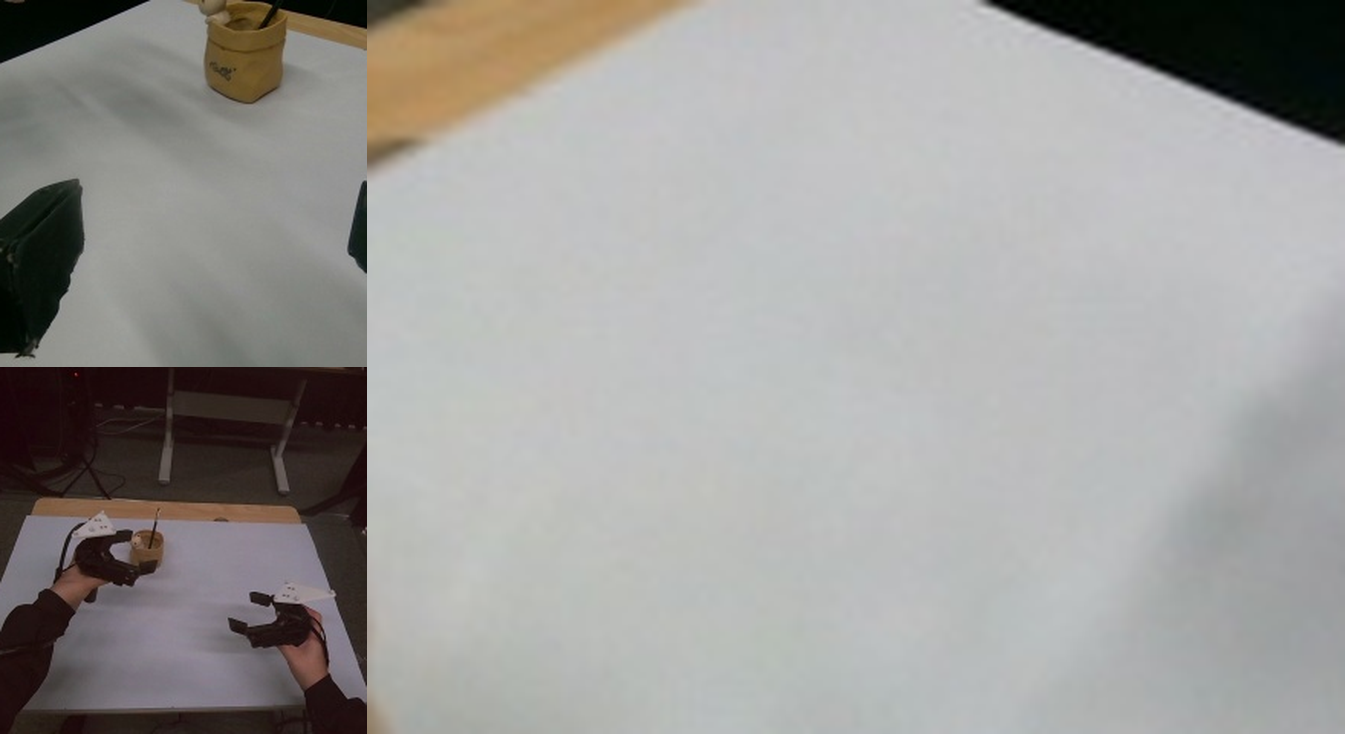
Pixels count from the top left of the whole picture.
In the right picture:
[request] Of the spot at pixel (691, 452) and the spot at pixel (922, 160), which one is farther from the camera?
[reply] I'd go with the spot at pixel (922, 160).
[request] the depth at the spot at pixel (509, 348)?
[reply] Estimated at 37.7 cm.
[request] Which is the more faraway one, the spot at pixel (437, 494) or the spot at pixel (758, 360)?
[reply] The spot at pixel (758, 360), by depth.
